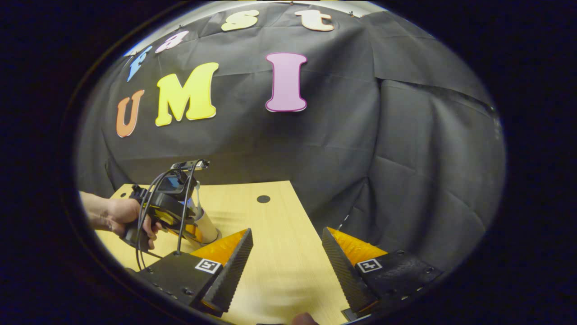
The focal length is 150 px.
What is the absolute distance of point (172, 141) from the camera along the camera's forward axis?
52.9 centimetres

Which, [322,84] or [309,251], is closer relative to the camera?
[309,251]

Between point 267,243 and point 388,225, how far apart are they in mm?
591

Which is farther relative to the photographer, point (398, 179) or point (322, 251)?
point (398, 179)

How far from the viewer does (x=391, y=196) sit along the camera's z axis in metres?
0.543

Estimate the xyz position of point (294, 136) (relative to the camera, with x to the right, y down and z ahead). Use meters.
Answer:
(0.025, -0.146, 0.616)

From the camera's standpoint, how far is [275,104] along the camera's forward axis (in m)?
0.536

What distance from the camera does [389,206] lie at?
0.550 metres

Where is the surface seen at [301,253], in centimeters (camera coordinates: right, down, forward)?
(3.6, 27.7, 33.5)

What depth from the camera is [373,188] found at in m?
0.655

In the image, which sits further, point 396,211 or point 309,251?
point 396,211

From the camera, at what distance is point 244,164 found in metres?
0.653

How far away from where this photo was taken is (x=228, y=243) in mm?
107

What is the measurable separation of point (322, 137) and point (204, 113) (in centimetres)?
54.8

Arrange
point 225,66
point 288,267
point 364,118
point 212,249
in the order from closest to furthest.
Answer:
1. point 212,249
2. point 288,267
3. point 225,66
4. point 364,118

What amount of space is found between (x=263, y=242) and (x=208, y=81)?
0.743 m

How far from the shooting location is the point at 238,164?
649 mm

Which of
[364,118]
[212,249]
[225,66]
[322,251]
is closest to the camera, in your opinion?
[212,249]

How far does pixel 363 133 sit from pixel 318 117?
0.233 meters

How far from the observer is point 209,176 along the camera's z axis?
651mm

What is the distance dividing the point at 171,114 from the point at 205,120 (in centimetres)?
21.6

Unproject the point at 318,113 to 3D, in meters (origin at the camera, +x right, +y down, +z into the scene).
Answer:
(0.125, -0.254, 0.579)

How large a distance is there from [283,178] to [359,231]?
24.47 inches
